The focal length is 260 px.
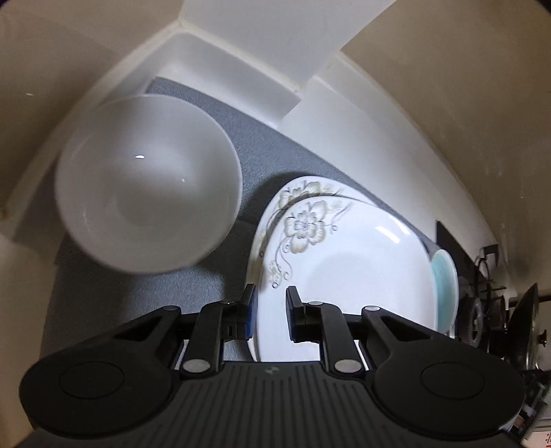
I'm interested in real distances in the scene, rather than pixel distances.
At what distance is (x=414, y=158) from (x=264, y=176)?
1.119 feet

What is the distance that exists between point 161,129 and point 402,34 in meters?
0.342

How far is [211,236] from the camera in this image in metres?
0.157

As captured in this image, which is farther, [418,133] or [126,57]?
[418,133]

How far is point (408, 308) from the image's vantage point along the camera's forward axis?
0.800 feet

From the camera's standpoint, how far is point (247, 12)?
17.7 cm

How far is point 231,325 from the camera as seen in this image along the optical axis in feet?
0.321

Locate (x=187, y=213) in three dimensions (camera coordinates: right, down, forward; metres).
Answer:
(-0.058, -0.013, 0.175)

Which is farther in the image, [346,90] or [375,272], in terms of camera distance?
[346,90]

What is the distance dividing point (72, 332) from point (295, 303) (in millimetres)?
163

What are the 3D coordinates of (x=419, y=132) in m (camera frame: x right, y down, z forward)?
(0.265, -0.178, 0.379)

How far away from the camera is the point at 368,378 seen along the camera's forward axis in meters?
0.057

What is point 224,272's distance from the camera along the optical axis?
0.206 meters

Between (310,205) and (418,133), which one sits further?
(418,133)

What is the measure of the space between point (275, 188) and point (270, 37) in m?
0.155

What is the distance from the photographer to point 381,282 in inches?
9.64

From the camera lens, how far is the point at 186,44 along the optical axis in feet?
0.669

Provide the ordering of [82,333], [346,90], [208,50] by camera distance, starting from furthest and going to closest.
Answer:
[346,90], [208,50], [82,333]

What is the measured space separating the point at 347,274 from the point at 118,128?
8.91 inches

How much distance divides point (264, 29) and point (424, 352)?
10.64 inches

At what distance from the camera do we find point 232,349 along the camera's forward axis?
19.1 centimetres

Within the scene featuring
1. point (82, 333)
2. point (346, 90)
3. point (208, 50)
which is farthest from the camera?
point (346, 90)

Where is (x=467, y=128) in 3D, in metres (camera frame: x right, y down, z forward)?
(0.348, -0.184, 0.329)
